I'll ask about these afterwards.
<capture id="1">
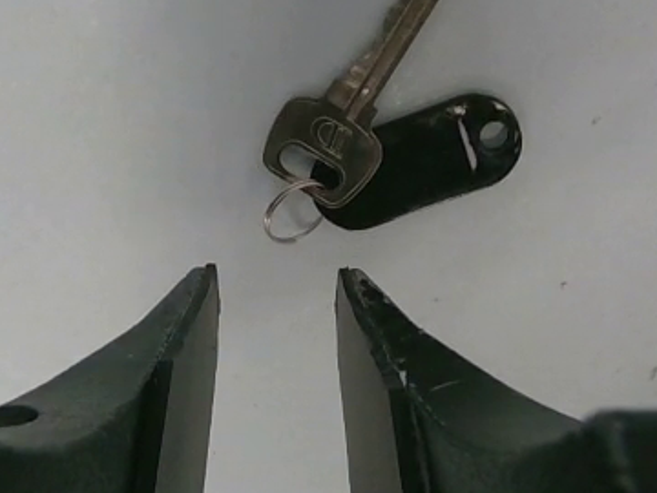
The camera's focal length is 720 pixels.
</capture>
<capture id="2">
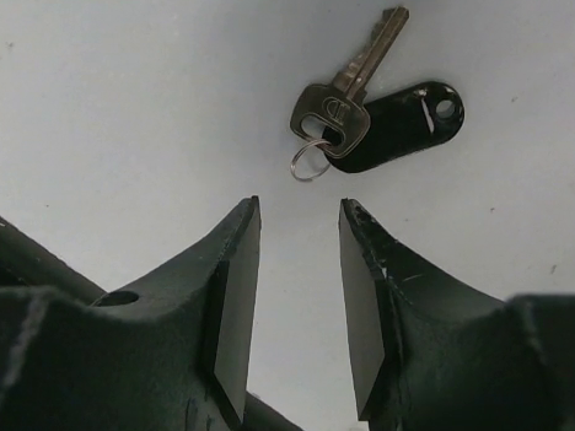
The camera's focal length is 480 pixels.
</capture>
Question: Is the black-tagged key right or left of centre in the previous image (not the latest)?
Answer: right

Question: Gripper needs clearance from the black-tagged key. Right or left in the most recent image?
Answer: left

